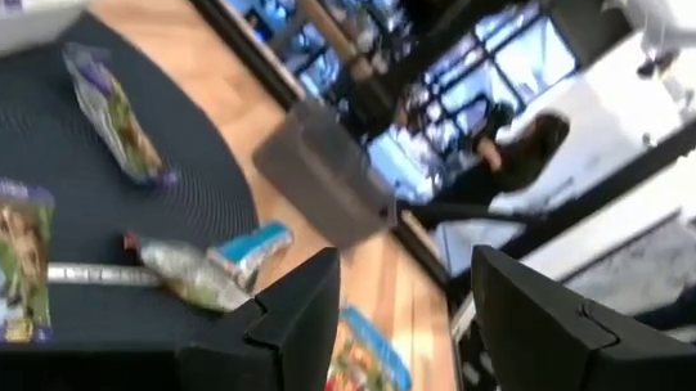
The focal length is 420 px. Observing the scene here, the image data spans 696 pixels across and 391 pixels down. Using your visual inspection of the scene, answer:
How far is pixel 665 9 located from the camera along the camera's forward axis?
3212 mm

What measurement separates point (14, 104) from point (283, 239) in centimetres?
22.9

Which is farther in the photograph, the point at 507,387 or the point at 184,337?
the point at 184,337

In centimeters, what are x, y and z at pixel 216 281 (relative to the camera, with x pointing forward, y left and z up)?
(30.4, 9.4, -6.1)

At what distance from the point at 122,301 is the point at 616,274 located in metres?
3.07

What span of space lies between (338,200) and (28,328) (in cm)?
36.0

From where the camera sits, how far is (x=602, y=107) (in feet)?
11.75

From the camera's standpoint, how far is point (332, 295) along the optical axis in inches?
3.60

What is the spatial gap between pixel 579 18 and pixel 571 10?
9.6cm

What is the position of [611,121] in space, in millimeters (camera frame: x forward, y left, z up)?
(3585, -2364, 663)

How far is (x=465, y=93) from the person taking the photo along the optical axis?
10.263ft

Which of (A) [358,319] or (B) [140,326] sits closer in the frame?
(B) [140,326]

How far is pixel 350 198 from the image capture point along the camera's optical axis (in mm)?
527

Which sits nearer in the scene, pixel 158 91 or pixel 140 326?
pixel 140 326

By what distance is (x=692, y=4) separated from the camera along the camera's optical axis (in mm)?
2996

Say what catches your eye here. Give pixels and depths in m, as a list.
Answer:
- mat (85, 216): 0.284 m

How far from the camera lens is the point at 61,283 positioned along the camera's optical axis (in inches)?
9.59

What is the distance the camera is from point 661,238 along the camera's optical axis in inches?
102.41
